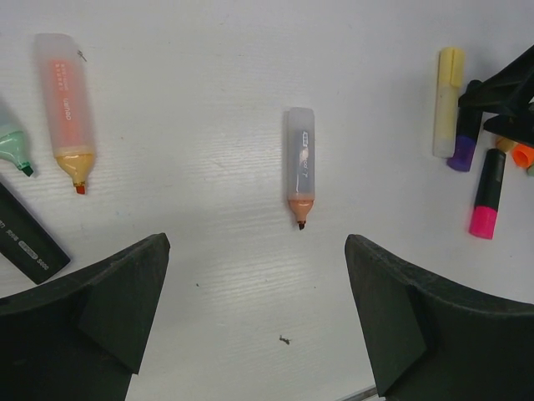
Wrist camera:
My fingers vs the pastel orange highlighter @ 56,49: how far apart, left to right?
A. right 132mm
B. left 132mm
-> B
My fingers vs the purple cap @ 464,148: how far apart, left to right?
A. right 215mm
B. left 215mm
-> A
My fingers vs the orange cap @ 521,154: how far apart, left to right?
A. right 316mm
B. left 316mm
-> A
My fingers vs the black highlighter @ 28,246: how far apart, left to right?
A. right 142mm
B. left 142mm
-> B
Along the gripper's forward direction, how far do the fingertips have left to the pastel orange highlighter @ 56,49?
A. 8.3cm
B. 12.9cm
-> B
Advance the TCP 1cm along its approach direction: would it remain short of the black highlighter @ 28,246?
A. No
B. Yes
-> B
